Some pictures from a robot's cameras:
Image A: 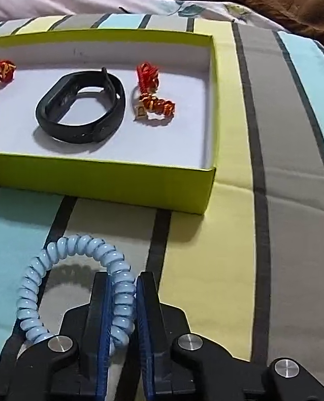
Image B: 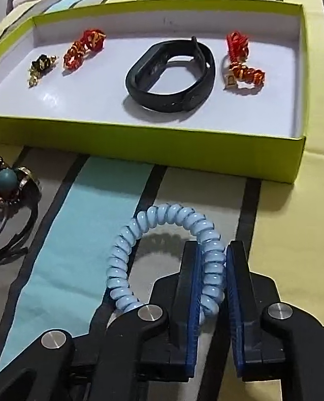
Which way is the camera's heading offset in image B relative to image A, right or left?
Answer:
left
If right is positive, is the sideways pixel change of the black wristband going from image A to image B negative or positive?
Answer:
positive
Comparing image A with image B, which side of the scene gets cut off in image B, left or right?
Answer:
right
